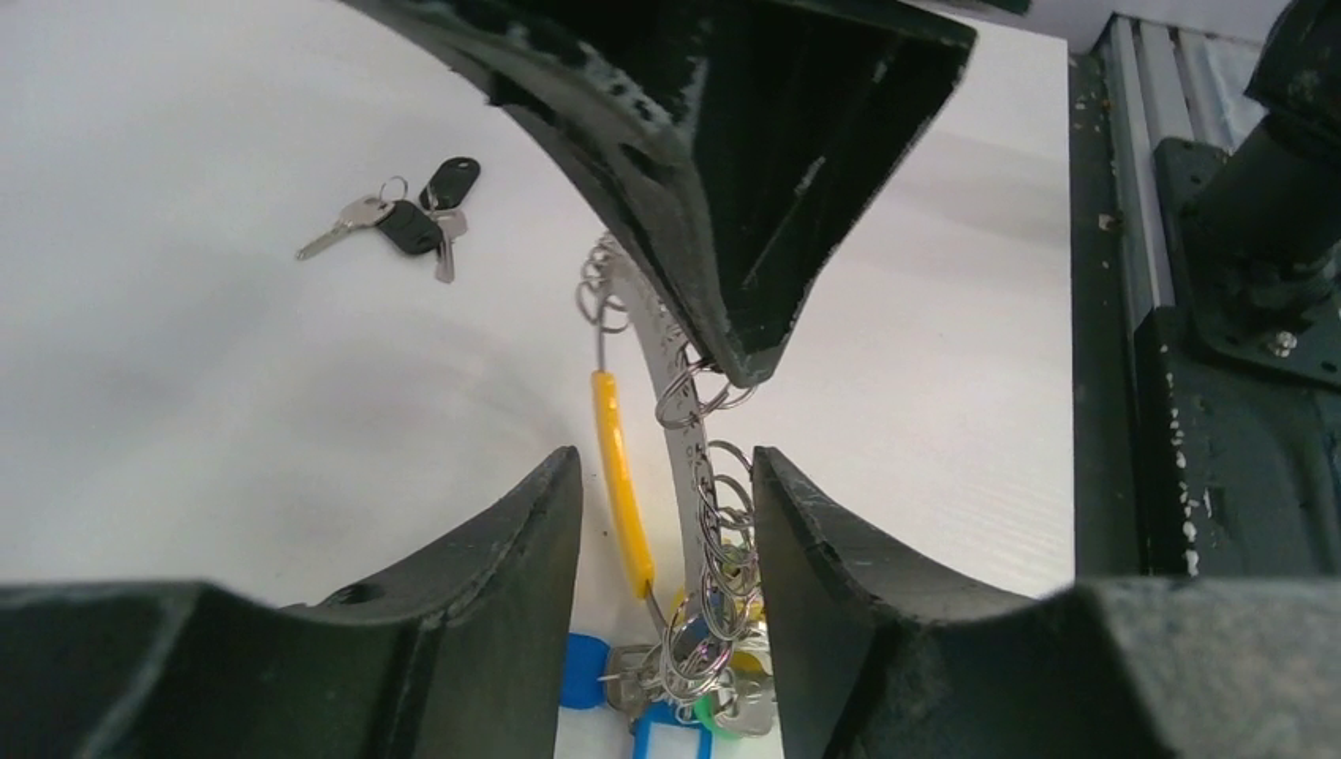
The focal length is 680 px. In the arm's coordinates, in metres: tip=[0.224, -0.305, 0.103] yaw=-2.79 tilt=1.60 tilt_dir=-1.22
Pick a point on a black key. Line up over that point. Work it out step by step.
Black key: at (449, 185)
Going straight down, the gripper lands at: (666, 463)
Gap right in the image ≈ -0.111 m
Gap up in the image ≈ 0.229 m
Image right, in the arm's axes = (cos(yaw), sin(yaw)) = (cos(-2.79), sin(-2.79)) = (-0.939, -0.344)
Image up, in the arm's axes = (-sin(yaw), cos(yaw)) = (0.344, -0.939)
Move = gap right * image right + gap up * image up = -0.111 * (-0.939, -0.344) + 0.229 * (0.344, -0.939) = (0.183, -0.177) m
Target = tip + move = (0.224, -0.305) + (0.183, -0.177) = (0.407, -0.482) m
Length of the move = sqrt(0.183^2 + (-0.177)^2) = 0.255 m
Lined up already (within 0.02 m)? 0.255 >= 0.02, so no
